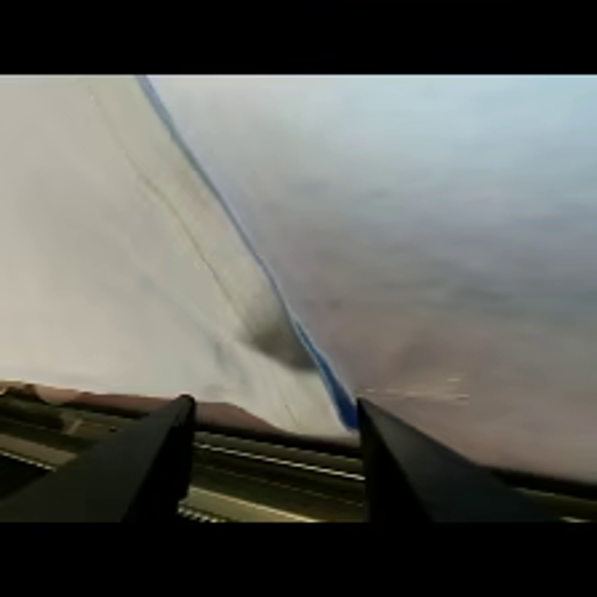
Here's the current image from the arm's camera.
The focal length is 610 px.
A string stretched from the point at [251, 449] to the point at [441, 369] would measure 114 mm.
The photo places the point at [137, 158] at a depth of 154 mm.
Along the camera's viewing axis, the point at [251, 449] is 254 mm out.
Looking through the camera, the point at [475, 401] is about 163 mm away.
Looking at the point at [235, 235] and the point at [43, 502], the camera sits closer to the point at [43, 502].
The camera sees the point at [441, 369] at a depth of 160 mm.
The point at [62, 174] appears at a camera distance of 172 mm.
